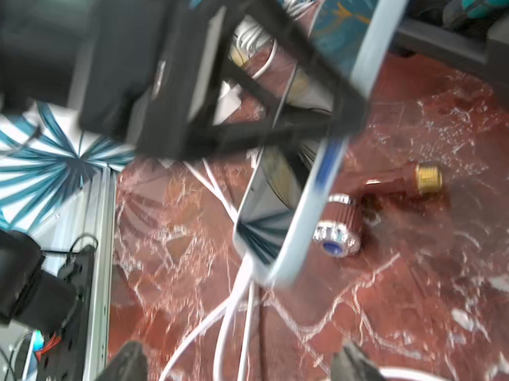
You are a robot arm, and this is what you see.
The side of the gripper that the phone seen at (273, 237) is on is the right.
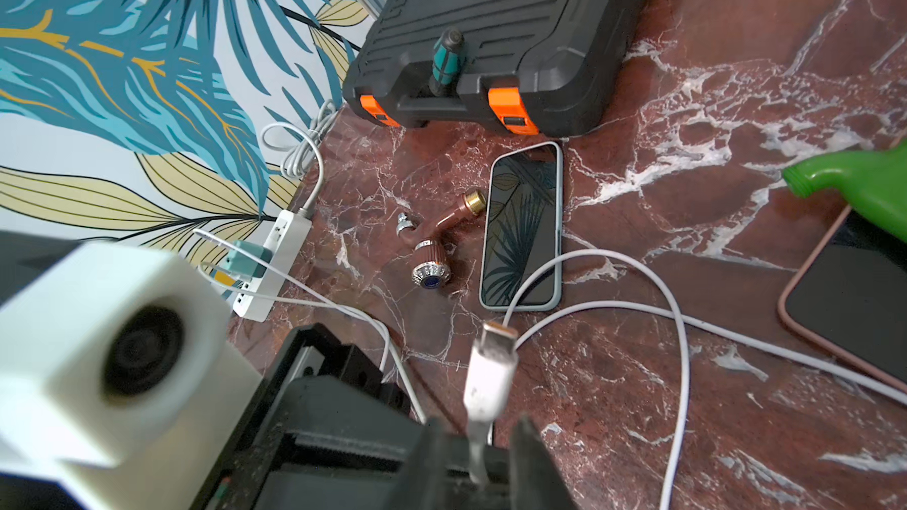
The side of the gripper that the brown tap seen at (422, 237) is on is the left.
